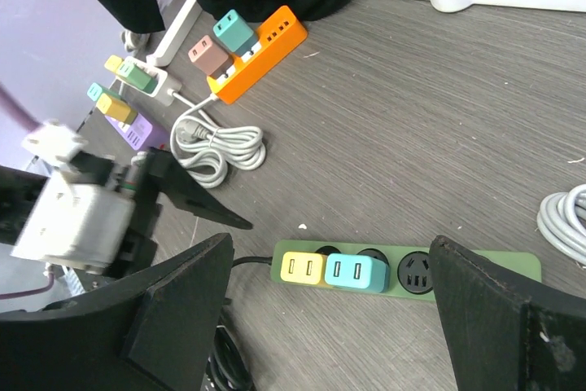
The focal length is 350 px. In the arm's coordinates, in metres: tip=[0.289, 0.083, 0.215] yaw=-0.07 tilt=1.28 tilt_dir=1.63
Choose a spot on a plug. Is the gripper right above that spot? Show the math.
Plug: pixel (355, 272)
Spot straight below the gripper: (415, 291)
Error right in the image: about -0.037 m
Error up in the image: about 0.010 m
Image right, in the arm's axes = (cos(yaw), sin(yaw)) = (cos(-0.07), sin(-0.07)) = (0.998, -0.070)
Image up, in the arm's axes = (-sin(yaw), cos(yaw)) = (0.070, 0.998)
Move = error right * image right + error up * image up = -0.037 * (0.998, -0.070) + 0.010 * (0.070, 0.998) = (-0.036, 0.013) m
Goal = tip + move = (0.289, 0.083) + (-0.036, 0.013) = (0.253, 0.096) m
Distance to move = sqrt((-0.036)^2 + 0.013^2) = 0.038 m
Lined up (within 0.02 m)? 0.038 >= 0.02, so no
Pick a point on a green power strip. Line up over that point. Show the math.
Green power strip: pixel (522, 262)
Spot straight below the gripper: (415, 291)
Error right in the image: about 0.087 m
Error up in the image: about 0.019 m
Image right, in the arm's axes = (cos(yaw), sin(yaw)) = (cos(-0.07), sin(-0.07)) = (0.998, -0.070)
Image up, in the arm's axes = (-sin(yaw), cos(yaw)) = (0.070, 0.998)
Move = error right * image right + error up * image up = 0.087 * (0.998, -0.070) + 0.019 * (0.070, 0.998) = (0.088, 0.013) m
Goal = tip + move = (0.289, 0.083) + (0.088, 0.013) = (0.377, 0.096) m
Distance to move = sqrt(0.088^2 + 0.013^2) = 0.089 m
Lined up to begin with (within 0.02 m)? 0.089 >= 0.02, so no
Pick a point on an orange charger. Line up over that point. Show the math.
Orange charger: pixel (282, 32)
Spot straight below the gripper: (415, 291)
Error right in the image: about -0.146 m
Error up in the image: about 0.348 m
Image right, in the arm's axes = (cos(yaw), sin(yaw)) = (cos(-0.07), sin(-0.07)) = (0.998, -0.070)
Image up, in the arm's axes = (-sin(yaw), cos(yaw)) = (0.070, 0.998)
Move = error right * image right + error up * image up = -0.146 * (0.998, -0.070) + 0.348 * (0.070, 0.998) = (-0.121, 0.358) m
Goal = tip + move = (0.289, 0.083) + (-0.121, 0.358) = (0.168, 0.441) m
Distance to move = sqrt((-0.121)^2 + 0.358^2) = 0.378 m
Lined up to begin with (within 0.02 m)? 0.378 >= 0.02, so no
